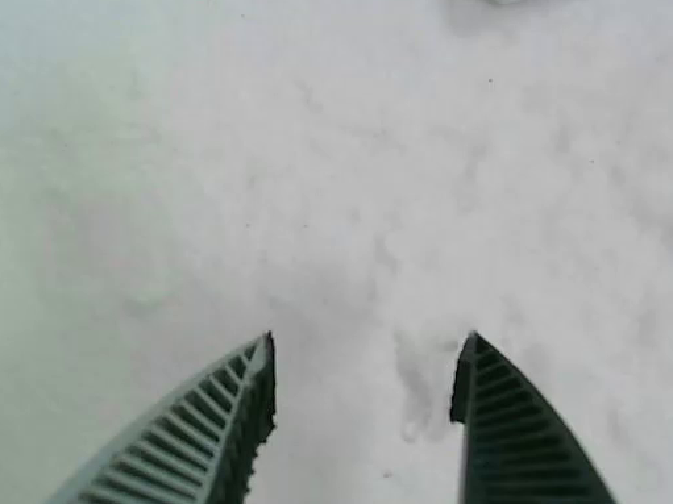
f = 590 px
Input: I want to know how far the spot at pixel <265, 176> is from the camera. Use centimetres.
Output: 18.8 centimetres.
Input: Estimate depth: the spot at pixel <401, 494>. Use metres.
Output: 0.166 metres.
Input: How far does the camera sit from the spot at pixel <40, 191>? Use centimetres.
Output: 19.9 centimetres.
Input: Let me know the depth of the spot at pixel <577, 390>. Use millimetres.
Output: 165 millimetres.
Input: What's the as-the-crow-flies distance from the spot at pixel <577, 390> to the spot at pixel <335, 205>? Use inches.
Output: 3.4 inches.
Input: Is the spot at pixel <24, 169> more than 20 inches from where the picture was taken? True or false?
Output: False.
